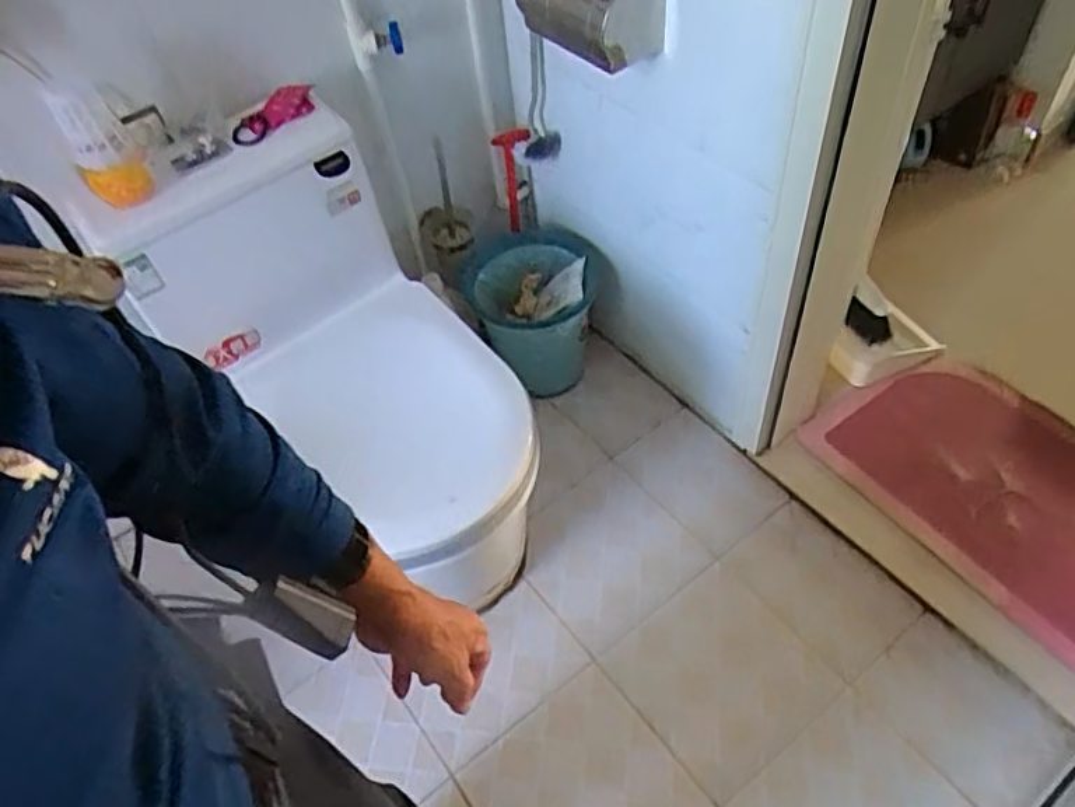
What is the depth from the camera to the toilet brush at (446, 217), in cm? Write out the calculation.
Edge pixels: (433, 137), (472, 245)
Actual size across the view ~ 23.1 cm
Size in the image = sqrt((472 - 433)**2 + (245 - 137)**2) = 115 px
Focal length ~ 790 px
Depth = focal length * actual size / size in the image = 790 * 23.1 / 115 = 158.7 cm
